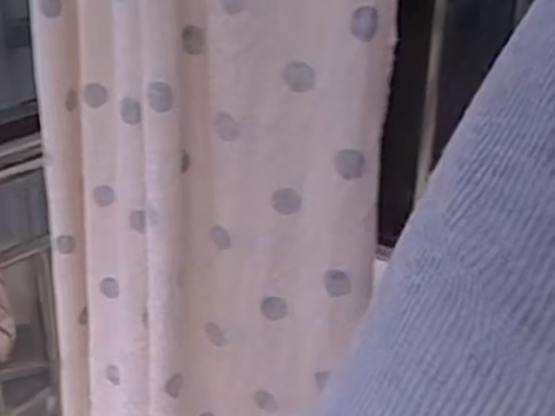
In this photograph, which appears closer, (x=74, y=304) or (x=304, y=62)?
(x=304, y=62)

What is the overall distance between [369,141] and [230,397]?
20.1 centimetres

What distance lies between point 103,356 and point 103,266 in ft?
0.241

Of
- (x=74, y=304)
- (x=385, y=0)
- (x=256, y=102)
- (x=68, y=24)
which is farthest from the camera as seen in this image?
(x=74, y=304)

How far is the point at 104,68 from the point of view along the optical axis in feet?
1.611

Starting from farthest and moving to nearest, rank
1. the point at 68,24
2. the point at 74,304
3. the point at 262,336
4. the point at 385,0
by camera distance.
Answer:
the point at 74,304 → the point at 68,24 → the point at 262,336 → the point at 385,0

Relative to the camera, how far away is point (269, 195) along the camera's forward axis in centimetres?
44.0

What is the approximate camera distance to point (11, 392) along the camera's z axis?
1.890m

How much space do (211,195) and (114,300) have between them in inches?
5.73

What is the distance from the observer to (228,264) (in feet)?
1.517

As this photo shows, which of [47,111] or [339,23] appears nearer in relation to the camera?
[339,23]

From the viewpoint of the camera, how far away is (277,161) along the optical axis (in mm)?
431

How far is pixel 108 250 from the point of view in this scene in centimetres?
53.7

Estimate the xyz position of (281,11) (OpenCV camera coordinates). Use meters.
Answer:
(0.001, -0.099, 0.394)

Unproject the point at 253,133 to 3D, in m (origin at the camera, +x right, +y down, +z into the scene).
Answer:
(-0.014, -0.041, 0.428)

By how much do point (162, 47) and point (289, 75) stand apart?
2.69 inches

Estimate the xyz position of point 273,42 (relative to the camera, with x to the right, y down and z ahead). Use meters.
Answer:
(-0.003, -0.084, 0.397)

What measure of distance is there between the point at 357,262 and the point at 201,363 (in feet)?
0.452

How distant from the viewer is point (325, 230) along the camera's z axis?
0.427 m

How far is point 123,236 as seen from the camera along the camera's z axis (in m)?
0.483

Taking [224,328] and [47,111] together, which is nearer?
[224,328]

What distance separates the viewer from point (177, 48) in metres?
0.411

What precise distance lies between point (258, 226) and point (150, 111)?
0.092 meters
